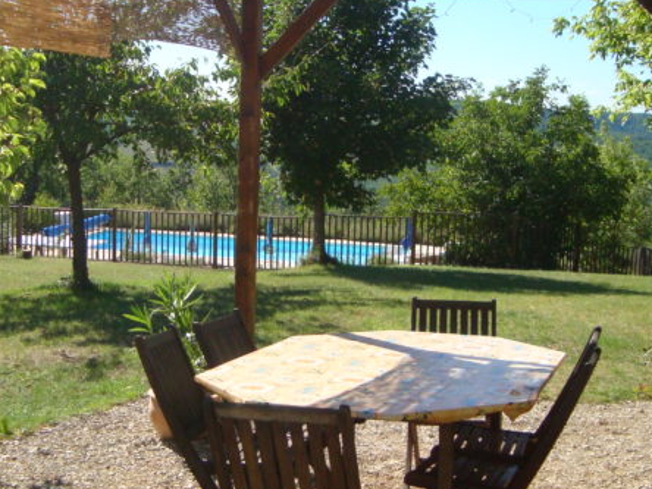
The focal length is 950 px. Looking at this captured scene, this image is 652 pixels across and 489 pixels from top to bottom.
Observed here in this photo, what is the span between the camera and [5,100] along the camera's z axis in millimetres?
4056

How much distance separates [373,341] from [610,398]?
3041 millimetres

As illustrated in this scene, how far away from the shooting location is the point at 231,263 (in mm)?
17855

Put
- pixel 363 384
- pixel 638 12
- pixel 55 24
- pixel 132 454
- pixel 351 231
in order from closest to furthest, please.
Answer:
pixel 363 384 → pixel 55 24 → pixel 132 454 → pixel 638 12 → pixel 351 231

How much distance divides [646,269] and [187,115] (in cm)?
1104

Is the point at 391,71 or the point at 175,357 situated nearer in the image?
the point at 175,357

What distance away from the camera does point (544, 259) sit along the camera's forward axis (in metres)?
19.1

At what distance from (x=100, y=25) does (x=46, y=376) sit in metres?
3.76

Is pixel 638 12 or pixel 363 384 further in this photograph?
pixel 638 12

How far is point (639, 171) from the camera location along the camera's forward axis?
28.5 m

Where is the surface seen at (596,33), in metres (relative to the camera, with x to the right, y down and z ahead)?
(4.48, -3.51, 16.09)

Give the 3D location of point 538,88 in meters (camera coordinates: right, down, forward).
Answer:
(5.07, -3.72, 23.14)

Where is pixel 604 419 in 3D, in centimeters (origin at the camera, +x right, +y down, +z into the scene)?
(190, 119, 661)

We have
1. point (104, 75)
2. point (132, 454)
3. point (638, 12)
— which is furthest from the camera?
point (638, 12)

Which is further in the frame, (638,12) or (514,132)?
(514,132)

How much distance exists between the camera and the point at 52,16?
4.56m

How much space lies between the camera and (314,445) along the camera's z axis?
3.00 m

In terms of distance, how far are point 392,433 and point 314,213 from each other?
1233cm

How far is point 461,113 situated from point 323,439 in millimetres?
21445

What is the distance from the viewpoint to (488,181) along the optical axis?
21331mm

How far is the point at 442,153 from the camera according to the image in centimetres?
2231

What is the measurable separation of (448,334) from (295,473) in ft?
7.56

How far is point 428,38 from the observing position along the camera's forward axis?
1773 centimetres
